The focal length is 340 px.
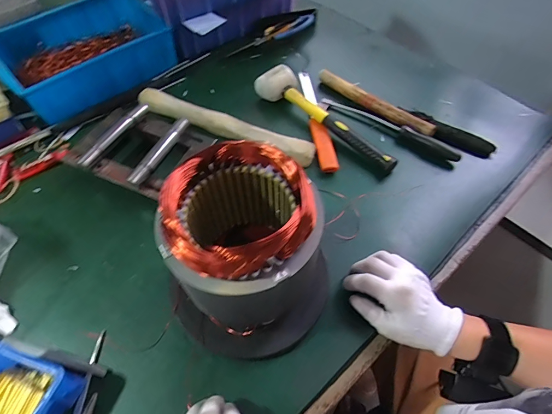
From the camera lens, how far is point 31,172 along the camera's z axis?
1.790 feet

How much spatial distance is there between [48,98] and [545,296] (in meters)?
1.033

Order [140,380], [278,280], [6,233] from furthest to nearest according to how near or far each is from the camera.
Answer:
[6,233], [140,380], [278,280]

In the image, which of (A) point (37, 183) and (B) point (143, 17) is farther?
(B) point (143, 17)

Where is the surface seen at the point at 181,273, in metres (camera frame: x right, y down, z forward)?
(-0.081, 0.057, 0.294)

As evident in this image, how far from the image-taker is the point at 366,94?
24.93 inches

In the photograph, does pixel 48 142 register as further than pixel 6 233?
Yes

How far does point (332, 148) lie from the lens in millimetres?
568

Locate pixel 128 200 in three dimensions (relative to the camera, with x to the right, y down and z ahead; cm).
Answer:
(-21.4, -1.0, 49.8)

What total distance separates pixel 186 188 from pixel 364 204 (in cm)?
26.9

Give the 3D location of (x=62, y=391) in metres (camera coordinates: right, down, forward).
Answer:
(-0.225, 0.195, 0.364)

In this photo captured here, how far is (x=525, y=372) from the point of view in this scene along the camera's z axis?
354 millimetres

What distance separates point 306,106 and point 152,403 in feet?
1.618

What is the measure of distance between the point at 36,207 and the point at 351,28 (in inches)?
29.95

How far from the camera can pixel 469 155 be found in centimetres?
57.3

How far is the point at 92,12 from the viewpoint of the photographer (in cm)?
72.4

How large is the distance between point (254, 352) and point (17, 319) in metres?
0.292

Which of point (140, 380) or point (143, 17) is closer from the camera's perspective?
point (140, 380)

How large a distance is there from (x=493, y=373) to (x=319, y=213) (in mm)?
265

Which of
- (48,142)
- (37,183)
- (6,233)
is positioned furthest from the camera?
(48,142)

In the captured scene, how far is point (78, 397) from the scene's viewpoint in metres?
0.366

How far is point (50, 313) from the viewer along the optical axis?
1.387ft

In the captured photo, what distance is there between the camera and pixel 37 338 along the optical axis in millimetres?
403
